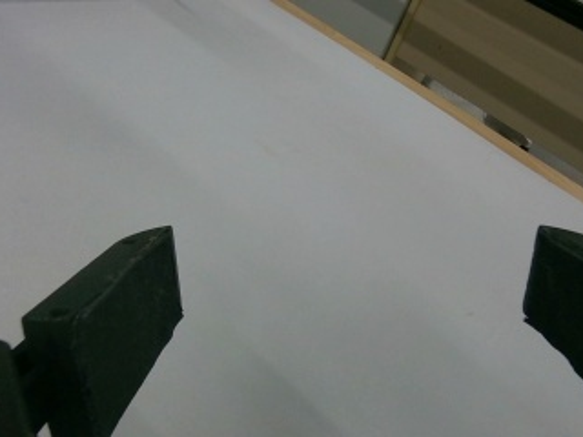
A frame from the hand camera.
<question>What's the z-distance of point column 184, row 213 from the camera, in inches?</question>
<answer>Around 7.6 in</answer>
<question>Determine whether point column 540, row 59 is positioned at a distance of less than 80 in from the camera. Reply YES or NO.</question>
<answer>YES</answer>
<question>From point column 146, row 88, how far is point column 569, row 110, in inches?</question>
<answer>Around 52.0 in</answer>
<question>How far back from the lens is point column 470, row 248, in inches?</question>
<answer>Around 9.4 in</answer>
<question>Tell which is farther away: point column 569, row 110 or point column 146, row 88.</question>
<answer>Point column 569, row 110</answer>
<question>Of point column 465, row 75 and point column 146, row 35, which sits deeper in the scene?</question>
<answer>Point column 465, row 75</answer>
